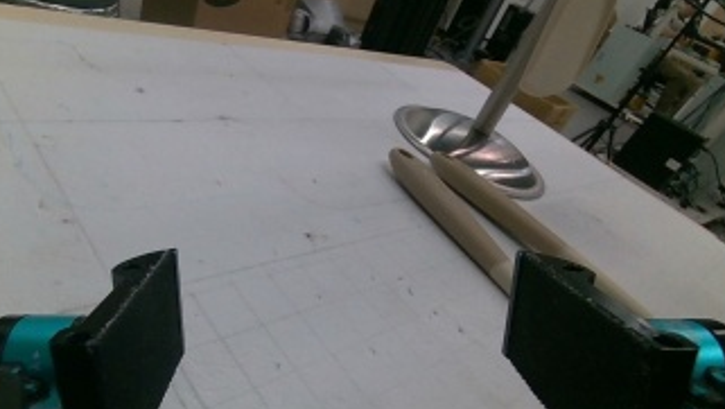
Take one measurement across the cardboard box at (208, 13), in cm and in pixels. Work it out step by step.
Physical span ≈ 57.6 cm
Endpoints: (143, 13), (292, 13)
Apparent span = 292 − 143 = 149 px
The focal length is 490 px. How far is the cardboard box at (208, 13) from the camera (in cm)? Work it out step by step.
Distance = focal length × physical span ÷ apparent span = 490 × 57.6 ÷ 149 = 189.4 cm
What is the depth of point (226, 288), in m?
0.213
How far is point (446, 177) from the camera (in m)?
0.371
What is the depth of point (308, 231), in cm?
26.8
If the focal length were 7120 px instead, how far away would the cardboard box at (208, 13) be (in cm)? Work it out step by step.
Distance = focal length × physical span ÷ apparent span = 7120 × 57.6 ÷ 149 = 2752.4 cm
